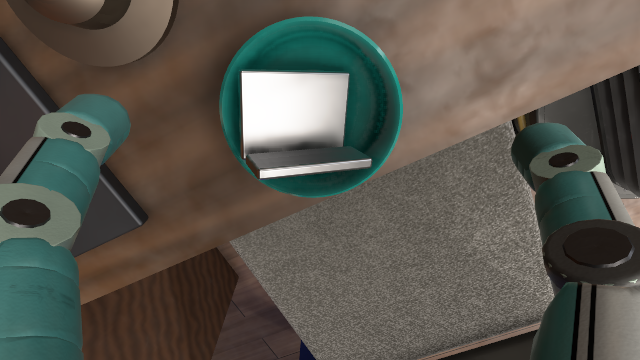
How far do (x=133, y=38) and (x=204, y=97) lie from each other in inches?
2.19

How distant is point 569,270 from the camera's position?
0.064 meters

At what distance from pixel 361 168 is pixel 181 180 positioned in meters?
0.153

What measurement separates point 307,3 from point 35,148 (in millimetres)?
189

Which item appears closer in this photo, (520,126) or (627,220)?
(627,220)

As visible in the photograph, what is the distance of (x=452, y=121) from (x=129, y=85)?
0.234 m

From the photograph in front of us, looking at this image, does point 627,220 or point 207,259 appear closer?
point 627,220

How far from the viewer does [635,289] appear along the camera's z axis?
0.188 ft

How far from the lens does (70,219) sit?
0.227 ft

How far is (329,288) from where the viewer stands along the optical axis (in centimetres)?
66.5

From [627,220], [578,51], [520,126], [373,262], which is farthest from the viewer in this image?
[520,126]

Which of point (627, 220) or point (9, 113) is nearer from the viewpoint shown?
point (627, 220)

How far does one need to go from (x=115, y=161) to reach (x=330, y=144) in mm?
172

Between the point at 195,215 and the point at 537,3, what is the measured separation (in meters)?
0.291

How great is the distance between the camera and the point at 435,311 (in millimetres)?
685

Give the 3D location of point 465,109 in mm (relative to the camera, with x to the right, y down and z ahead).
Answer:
(105, -51, 252)

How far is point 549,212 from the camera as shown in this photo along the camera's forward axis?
0.082 m

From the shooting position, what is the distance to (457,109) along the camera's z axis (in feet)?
0.827

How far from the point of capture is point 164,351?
839 millimetres

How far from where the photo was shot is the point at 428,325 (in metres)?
0.701

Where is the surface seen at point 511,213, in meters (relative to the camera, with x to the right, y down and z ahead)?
(0.320, 0.056, 0.586)

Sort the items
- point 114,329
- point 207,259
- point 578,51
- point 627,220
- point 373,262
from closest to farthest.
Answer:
point 627,220 → point 578,51 → point 373,262 → point 114,329 → point 207,259

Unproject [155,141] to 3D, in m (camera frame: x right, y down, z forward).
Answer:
(-0.126, -0.029, 0.268)
